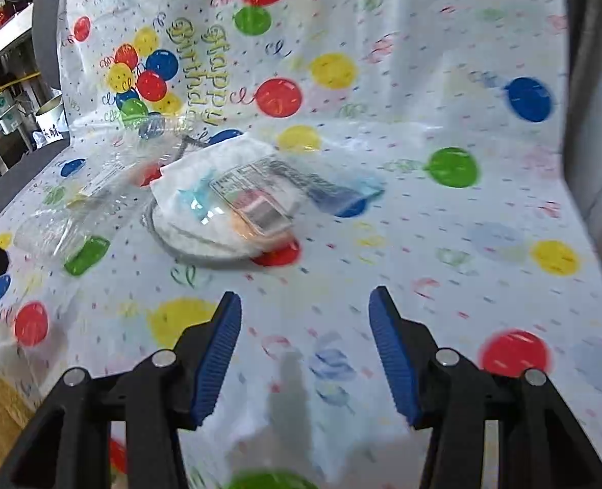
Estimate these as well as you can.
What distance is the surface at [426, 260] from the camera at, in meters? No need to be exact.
The camera is 0.21 m from the surface at [426, 260].
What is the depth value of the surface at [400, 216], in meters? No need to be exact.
Roughly 0.24 m from the viewpoint.
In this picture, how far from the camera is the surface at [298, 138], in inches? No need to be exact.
I'd estimate 12 in.
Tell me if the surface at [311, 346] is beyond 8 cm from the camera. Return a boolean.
True
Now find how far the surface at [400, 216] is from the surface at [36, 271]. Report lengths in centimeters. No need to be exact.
Somewhere around 33 cm.
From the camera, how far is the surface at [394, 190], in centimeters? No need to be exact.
Roughly 26 cm from the viewpoint.
